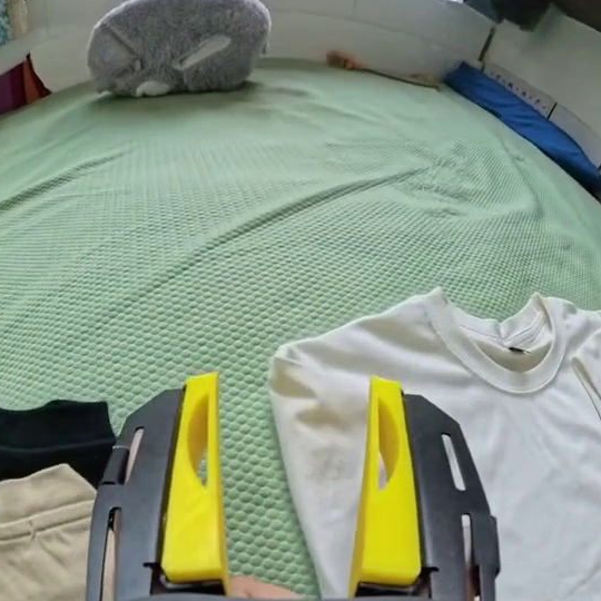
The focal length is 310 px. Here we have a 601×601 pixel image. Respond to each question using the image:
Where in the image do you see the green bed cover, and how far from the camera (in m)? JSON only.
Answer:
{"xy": [203, 220], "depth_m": 0.316}

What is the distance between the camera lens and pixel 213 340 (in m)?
0.23

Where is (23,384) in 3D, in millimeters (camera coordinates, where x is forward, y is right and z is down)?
(182, -217, 48)

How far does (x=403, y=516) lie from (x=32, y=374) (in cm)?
26.9

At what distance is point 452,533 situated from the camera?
2.17 inches

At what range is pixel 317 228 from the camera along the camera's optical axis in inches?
13.05

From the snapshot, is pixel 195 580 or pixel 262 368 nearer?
pixel 195 580

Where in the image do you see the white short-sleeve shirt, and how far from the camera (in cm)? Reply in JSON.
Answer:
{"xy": [560, 500], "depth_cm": 18.1}

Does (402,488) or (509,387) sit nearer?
(402,488)

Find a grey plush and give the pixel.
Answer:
(178, 39)

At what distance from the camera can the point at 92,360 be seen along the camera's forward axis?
203mm

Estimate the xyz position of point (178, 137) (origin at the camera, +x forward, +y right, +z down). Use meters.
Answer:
(0.474, -0.191, -0.278)

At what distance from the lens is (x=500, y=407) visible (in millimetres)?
226

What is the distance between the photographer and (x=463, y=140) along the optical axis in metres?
0.67

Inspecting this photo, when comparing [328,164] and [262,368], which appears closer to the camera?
[262,368]

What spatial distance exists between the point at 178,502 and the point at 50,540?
87mm

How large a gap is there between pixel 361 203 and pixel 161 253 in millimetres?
235

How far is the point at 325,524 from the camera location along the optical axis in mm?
152

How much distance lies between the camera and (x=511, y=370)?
0.25m

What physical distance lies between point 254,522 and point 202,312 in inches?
6.29
